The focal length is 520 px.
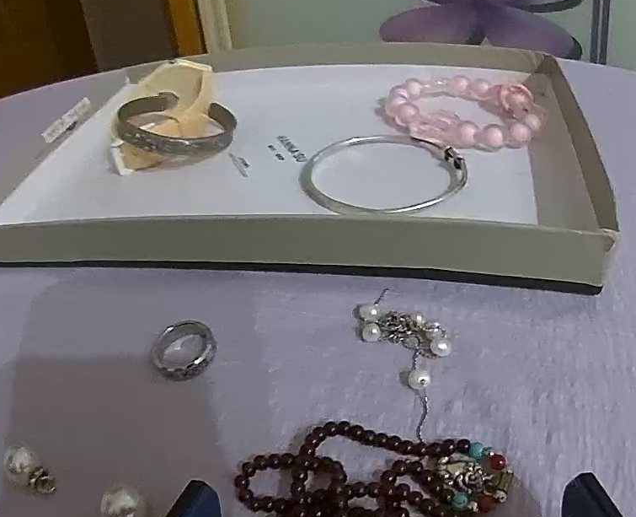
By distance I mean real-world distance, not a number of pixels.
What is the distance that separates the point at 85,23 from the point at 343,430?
6.733 feet

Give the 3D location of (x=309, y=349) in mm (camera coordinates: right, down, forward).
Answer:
(-3, 29, 164)

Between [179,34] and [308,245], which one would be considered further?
[179,34]

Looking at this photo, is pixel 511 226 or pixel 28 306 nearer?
pixel 511 226

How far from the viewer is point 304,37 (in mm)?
733

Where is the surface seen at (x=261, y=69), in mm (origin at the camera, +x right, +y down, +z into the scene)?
(-41, -128, 336)

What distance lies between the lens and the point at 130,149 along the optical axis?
265 millimetres

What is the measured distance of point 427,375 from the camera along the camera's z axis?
146mm

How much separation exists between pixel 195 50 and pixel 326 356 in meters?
0.722

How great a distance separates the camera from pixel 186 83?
0.301 meters

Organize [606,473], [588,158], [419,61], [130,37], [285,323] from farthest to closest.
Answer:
[130,37]
[419,61]
[588,158]
[285,323]
[606,473]

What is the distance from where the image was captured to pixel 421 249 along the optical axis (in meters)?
0.170

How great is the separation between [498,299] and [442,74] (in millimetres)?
189

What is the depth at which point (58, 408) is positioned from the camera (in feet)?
0.525

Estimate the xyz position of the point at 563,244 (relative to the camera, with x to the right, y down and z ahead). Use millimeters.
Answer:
(77, -6, 153)

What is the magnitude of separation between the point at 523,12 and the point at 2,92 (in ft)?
4.836

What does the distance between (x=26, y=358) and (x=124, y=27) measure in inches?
89.55

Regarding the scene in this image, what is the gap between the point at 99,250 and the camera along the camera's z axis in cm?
20.5

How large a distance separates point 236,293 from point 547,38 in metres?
0.649

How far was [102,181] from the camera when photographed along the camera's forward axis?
275 millimetres

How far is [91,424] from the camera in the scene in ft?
0.502

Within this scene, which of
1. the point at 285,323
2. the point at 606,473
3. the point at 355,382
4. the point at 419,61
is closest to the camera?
the point at 606,473

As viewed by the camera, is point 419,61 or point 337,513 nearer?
point 337,513
